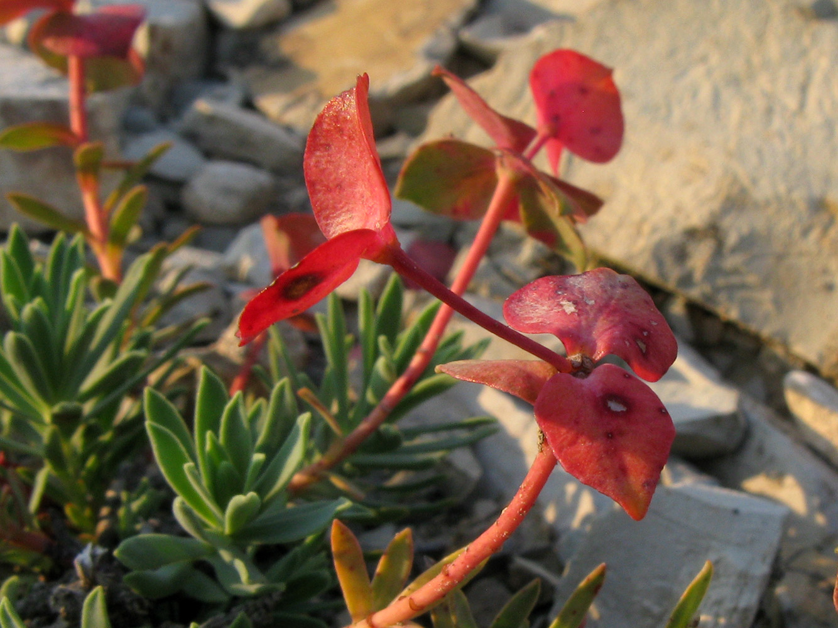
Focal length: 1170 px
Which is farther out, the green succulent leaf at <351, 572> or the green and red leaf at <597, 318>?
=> the green succulent leaf
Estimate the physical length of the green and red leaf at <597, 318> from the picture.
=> 22 millimetres
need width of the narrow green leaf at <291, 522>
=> 6 millimetres
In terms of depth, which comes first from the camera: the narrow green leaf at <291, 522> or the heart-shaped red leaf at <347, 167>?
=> the heart-shaped red leaf
